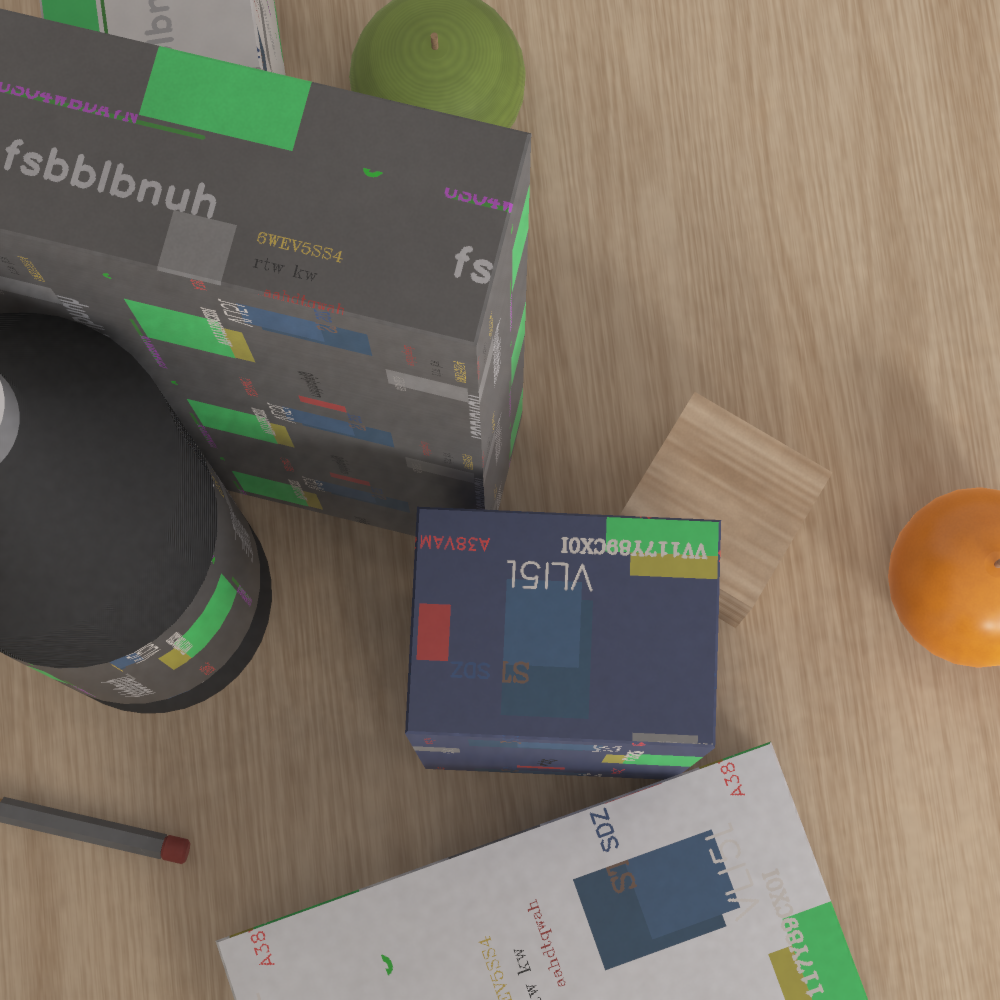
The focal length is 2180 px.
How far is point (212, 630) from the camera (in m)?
0.707
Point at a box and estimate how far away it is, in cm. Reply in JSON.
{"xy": [563, 642], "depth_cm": 64.0}
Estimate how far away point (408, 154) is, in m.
0.520
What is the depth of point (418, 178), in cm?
51.9
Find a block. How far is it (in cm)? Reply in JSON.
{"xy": [732, 491], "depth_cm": 75.9}
